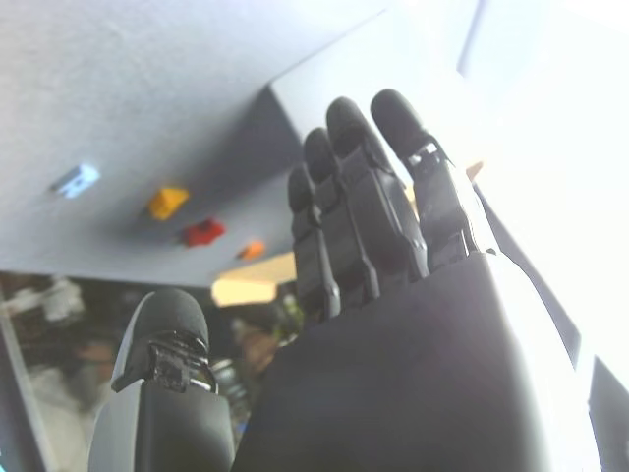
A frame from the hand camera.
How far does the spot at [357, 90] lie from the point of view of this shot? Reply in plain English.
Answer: Relative to the camera, the spot at [357, 90] sits at a depth of 29.0 cm.
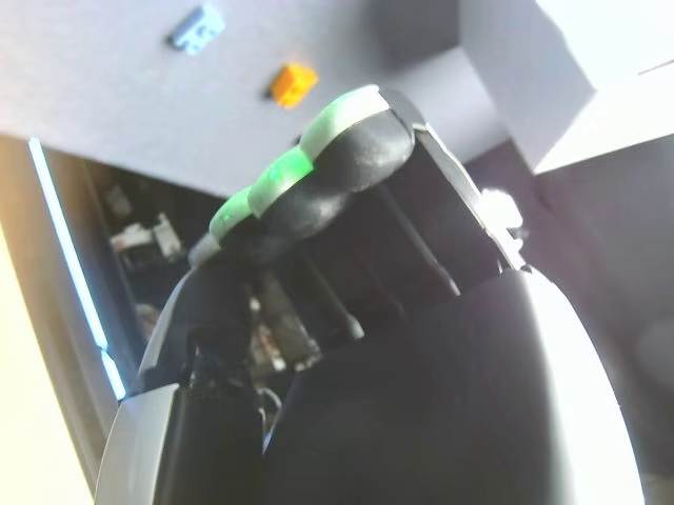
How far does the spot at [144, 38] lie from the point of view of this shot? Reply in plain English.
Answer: Relative to the camera, the spot at [144, 38] sits at a depth of 22.8 cm.
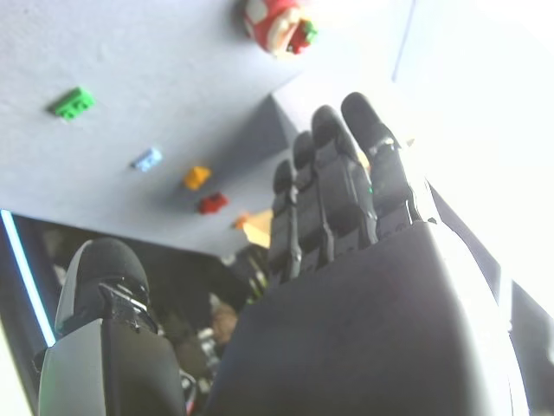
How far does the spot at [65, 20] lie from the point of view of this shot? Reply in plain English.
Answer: Relative to the camera, the spot at [65, 20] sits at a depth of 21.2 cm.
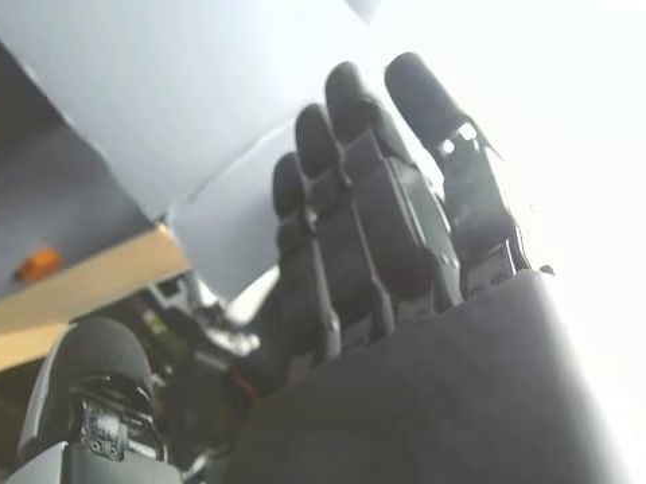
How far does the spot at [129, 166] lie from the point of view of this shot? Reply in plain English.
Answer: Relative to the camera, the spot at [129, 166] sits at a depth of 21.0 cm.
